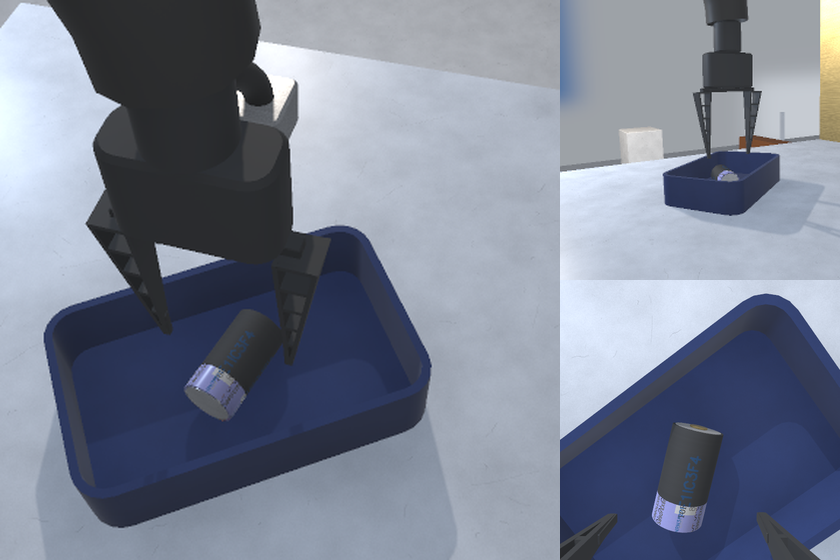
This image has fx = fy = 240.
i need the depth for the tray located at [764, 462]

16.7 centimetres

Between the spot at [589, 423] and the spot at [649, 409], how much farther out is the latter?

4.0 centimetres

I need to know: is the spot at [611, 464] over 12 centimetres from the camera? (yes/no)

yes

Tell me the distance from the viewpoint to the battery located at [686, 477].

13.7 centimetres

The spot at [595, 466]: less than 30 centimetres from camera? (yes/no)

yes

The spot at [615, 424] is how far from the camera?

16.3 centimetres

